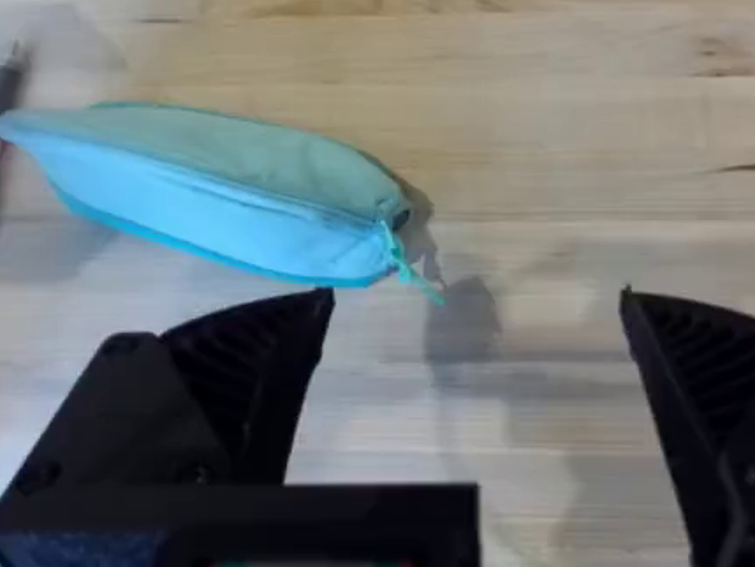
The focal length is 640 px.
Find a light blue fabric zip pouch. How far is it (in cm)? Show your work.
Location: (234, 187)
Endpoints: (2, 137), (395, 229)
Size in the image = √((395 - 2)² + (229 - 137)²) = 404 px
True size ≈ 21.4 cm
Distance = focal length · true size / size in the image = 640 · 21.4 / 404 = 33.9 cm
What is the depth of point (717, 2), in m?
0.412
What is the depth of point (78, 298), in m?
0.424
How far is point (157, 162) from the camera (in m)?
0.327
